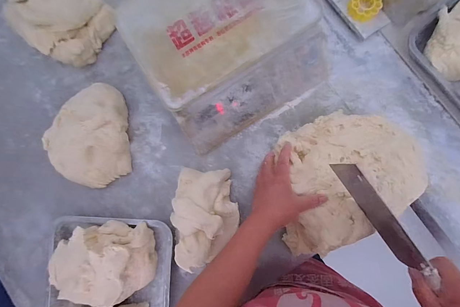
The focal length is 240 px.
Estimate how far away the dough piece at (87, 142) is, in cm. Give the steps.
Edge pixels: (95, 82), (95, 188)
Physical size ≈ 22.4 cm
Size in pixels = 188 − 82 = 106 px
Distance from the camera = focal length × physical size ÷ size in pixels = 240 × 22.4 ÷ 106 = 50.7 cm
